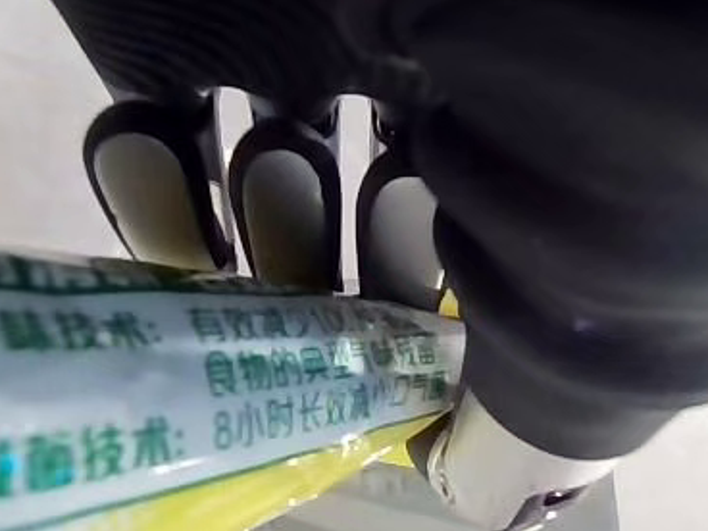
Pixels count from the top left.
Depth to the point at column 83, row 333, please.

0.056 meters

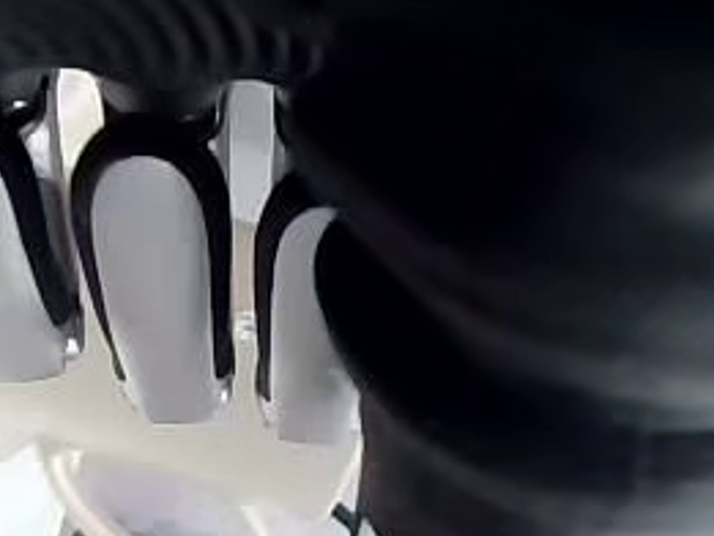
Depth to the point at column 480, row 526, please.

0.088 meters

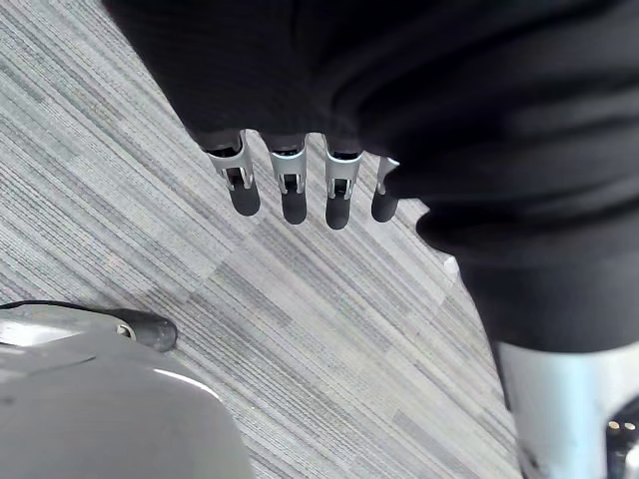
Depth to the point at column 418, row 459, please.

0.661 meters

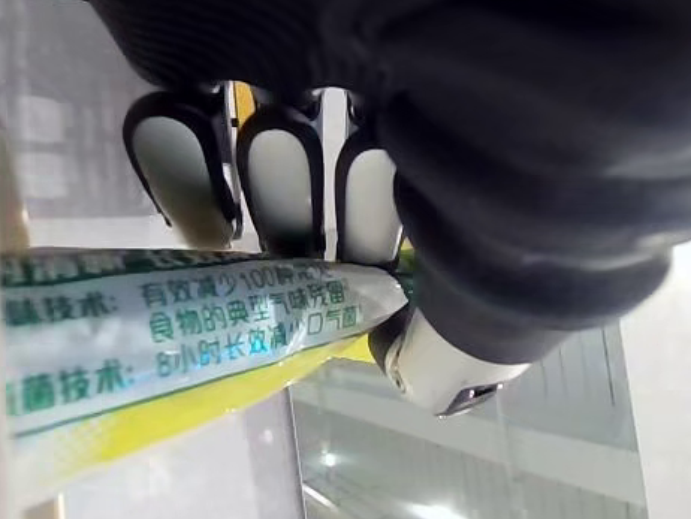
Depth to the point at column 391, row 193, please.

0.102 meters

